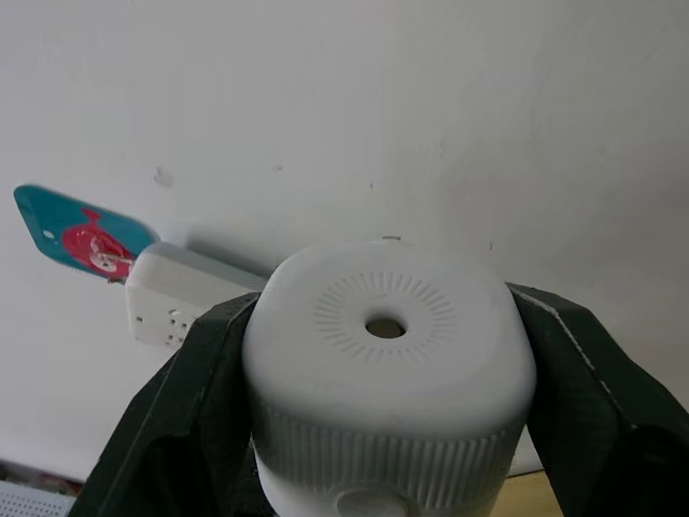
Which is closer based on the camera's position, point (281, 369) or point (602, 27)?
point (281, 369)

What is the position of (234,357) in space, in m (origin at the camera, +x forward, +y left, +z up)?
(0.075, 0.020, -0.018)

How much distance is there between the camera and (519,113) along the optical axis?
0.139 m

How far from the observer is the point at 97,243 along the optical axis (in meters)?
0.240

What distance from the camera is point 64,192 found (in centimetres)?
21.7

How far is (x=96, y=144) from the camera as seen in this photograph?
0.189m

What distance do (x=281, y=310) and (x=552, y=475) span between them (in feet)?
0.187

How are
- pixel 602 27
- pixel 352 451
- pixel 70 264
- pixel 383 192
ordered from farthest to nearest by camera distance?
pixel 70 264 → pixel 383 192 → pixel 602 27 → pixel 352 451

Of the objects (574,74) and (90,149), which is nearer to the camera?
(574,74)

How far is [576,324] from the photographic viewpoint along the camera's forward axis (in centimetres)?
7.2

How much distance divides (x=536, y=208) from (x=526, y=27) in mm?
63

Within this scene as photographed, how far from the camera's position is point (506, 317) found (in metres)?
0.082

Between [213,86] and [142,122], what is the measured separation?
39 millimetres

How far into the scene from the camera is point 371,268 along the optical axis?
95mm

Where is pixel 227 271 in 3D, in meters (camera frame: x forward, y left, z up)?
(0.216, 0.060, -0.008)

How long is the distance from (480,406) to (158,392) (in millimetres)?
50

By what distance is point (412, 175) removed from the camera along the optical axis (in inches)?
6.36

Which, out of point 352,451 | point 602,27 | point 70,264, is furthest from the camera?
point 70,264

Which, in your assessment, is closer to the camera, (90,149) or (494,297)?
(494,297)

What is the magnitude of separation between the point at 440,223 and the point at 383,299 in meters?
0.092

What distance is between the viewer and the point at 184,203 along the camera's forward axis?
0.203 meters

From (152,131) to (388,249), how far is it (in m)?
0.129

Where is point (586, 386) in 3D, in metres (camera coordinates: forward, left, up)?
(0.063, -0.036, -0.020)
